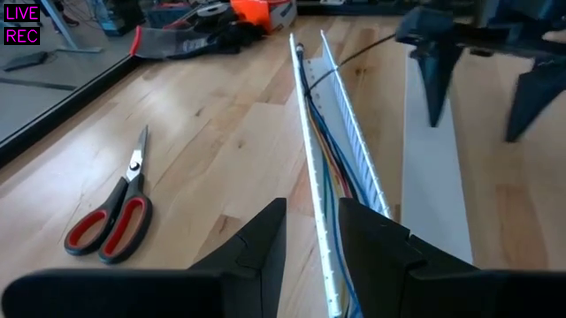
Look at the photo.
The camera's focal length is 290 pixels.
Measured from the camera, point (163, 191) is 12.1in away.
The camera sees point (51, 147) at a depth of 15.4in.
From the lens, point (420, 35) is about 9.6in away.
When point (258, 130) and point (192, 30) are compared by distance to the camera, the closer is point (258, 130).
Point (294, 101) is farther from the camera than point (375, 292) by 12.6in.
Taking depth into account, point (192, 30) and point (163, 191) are 15.8in apart.
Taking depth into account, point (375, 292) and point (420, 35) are 9.5in apart.
